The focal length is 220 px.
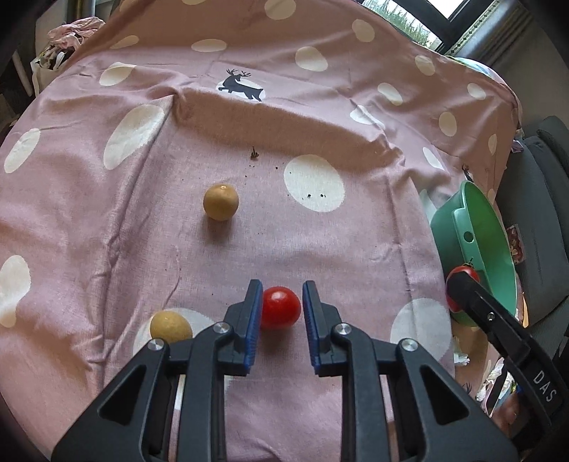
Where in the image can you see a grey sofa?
(540, 170)

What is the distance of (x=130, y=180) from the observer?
11.9 cm

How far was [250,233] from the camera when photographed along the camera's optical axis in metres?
0.169

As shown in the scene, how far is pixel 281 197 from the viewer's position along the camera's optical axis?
19.4 cm

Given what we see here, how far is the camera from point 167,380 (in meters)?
0.059

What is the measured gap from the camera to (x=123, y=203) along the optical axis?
11.2cm

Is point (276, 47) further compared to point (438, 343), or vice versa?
point (276, 47)

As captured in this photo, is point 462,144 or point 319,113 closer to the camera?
point 319,113

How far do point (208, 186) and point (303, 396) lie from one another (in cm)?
18.0

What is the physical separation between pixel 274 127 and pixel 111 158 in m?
0.162

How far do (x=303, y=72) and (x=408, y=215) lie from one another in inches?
11.88

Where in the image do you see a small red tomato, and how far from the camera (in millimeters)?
(280, 311), 125 millimeters

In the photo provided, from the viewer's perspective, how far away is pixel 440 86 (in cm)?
38.3

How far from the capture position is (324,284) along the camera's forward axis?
17.1 cm

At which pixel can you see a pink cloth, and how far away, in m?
[106,231], 0.099 m

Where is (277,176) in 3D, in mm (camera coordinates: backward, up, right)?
(-203, 53, -7)

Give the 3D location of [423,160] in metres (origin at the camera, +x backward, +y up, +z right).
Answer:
(-0.344, 0.141, 0.268)

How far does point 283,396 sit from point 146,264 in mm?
132

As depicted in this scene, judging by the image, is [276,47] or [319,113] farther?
[276,47]

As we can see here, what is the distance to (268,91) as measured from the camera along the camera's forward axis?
0.262 meters
